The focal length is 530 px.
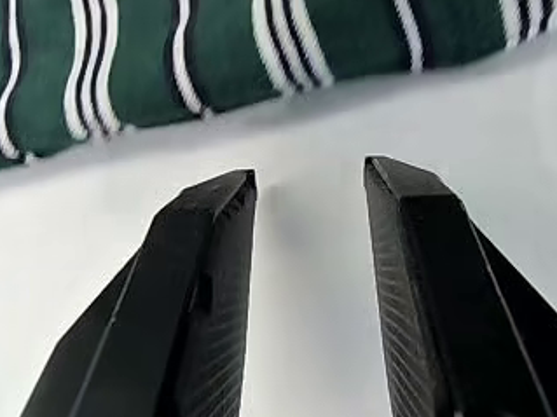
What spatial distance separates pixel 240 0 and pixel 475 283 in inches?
3.23

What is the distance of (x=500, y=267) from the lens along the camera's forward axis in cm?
6.6

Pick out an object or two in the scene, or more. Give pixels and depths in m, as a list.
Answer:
- hem [217, 44]: 0.115 m

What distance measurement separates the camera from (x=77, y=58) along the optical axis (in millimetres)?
125

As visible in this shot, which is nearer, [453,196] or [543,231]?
[453,196]

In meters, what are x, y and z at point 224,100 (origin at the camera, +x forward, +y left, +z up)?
(0.118, 0.012, 0.025)

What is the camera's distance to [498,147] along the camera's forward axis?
4.46 inches

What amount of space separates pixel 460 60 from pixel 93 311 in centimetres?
9.0

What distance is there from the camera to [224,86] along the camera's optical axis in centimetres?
11.7

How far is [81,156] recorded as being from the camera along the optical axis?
0.438ft

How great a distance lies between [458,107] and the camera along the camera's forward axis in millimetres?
115

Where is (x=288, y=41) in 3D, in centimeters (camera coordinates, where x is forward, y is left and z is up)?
(11.2, -0.2, 3.6)

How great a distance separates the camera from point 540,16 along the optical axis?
0.108 metres

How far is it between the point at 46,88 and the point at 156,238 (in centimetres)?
7.8

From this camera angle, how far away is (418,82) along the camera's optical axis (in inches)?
4.58

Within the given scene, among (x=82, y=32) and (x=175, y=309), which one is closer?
(x=175, y=309)
